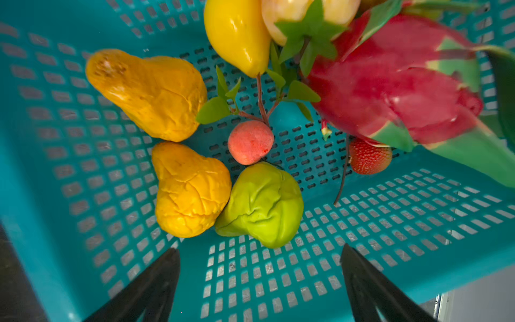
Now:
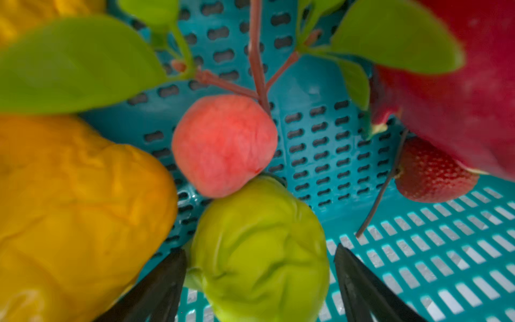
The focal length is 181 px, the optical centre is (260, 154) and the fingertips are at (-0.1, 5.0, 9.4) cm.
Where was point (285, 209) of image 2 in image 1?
[277, 176]
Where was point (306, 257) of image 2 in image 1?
[289, 196]
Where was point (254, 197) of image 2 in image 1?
[261, 171]
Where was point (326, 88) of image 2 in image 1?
[298, 117]
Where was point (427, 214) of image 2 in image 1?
[379, 187]
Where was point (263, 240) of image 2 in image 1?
[269, 191]
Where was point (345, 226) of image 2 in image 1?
[326, 200]
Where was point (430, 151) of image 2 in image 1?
[359, 142]
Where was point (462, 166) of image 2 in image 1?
[371, 144]
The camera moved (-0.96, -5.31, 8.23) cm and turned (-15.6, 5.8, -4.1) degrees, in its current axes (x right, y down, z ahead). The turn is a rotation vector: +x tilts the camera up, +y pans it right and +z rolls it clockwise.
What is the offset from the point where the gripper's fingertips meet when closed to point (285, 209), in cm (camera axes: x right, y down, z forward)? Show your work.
In image 1: (277, 176)
Lens distortion: small
With the camera's turn undone = (277, 176) rotated by (15.6, -5.8, 4.1) degrees = (259, 127)
Parallax in y = 127 - 209 = -82 px
Pixels from centre = 127 - 154 = -27 px
Depth = (focal length * move down - pixels from centre * move ahead) / parallax = (181 * (-5.31) - (-27) * 8.23) / (-82) = (-961.11 - (-222.21)) / (-82) = -738.9 / (-82) = 9.0 cm
Right of the camera = (x - centre x) * depth / focal length = (285 - 260) * 9.0 / 181 = 1.2 cm
Down from the camera = (y - centre y) * depth / focal length = (209 - 154) * 9.0 / 181 = 2.7 cm
From the fingertips = (right, down, depth) - fingertips = (1.2, 2.7, 9.0) - (-0.1, 5.0, 9.4) = (1.3, -2.3, -0.4) cm
Would the fingertips close on that exact spot? no
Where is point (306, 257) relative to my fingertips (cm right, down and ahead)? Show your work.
In image 1: (289, 196)
Lens distortion: small
With the camera's turn undone = (289, 196) rotated by (15.6, -5.8, 4.1) degrees = (269, 147)
Parallax in y = 147 - 257 = -110 px
Pixels from centre = 147 - 154 = -7 px
Depth = (focal length * move down - pixels from centre * move ahead) / parallax = (181 * (-5.31) - (-7) * 8.23) / (-110) = (-961.11 - (-57.61)) / (-110) = -903.5 / (-110) = 8.2 cm
Right of the camera ≈ 2.1 cm
Down from the camera ≈ 4.4 cm
From the fingertips = (right, down, depth) - fingertips = (2.1, 4.4, 8.2) - (-0.1, 5.0, 9.4) = (2.2, -0.6, -1.2) cm
Would the fingertips close on that exact spot? maybe
